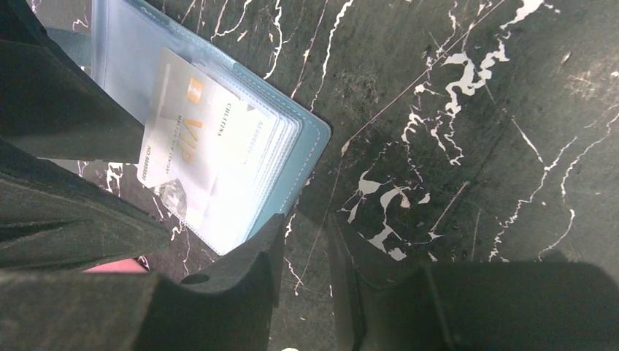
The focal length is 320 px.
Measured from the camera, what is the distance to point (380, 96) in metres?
0.124

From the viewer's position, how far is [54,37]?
18.6 cm

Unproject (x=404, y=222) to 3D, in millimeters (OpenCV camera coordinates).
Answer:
(41, 19, 136)

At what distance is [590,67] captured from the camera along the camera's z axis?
3.59 inches

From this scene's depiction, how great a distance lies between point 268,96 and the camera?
14.2 centimetres

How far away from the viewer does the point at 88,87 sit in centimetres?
16.0

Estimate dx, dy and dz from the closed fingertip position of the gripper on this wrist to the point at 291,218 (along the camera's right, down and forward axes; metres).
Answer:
(-0.002, 0.003, 0.017)

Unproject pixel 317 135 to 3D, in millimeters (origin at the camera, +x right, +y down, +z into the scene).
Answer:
(3, -19, 140)

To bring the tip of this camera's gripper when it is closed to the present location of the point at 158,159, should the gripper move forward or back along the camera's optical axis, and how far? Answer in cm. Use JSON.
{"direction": "forward", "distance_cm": 3.6}

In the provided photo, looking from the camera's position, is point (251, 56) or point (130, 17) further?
point (130, 17)

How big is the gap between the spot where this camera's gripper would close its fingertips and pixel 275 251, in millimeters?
35

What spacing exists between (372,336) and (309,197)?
0.101 m

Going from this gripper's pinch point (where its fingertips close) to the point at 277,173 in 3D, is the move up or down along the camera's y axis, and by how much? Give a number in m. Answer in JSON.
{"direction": "up", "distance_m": 0.020}

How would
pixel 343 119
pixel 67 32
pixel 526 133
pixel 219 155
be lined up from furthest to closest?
pixel 67 32, pixel 219 155, pixel 343 119, pixel 526 133

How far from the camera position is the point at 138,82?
185 mm

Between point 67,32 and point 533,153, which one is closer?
point 533,153

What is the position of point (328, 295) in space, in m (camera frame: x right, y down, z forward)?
(0.010, 0.063, 0.171)

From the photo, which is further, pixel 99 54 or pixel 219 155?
pixel 99 54

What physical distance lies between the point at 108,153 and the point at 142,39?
67 millimetres

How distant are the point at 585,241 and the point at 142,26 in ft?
0.726

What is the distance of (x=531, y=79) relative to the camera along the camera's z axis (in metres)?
0.099

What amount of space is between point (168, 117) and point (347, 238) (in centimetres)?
12.2

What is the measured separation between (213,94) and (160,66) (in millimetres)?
40

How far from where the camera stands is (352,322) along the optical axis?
75mm

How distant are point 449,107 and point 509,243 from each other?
0.056m

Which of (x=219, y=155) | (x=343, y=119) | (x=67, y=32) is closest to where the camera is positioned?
(x=343, y=119)

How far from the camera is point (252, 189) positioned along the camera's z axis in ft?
0.512
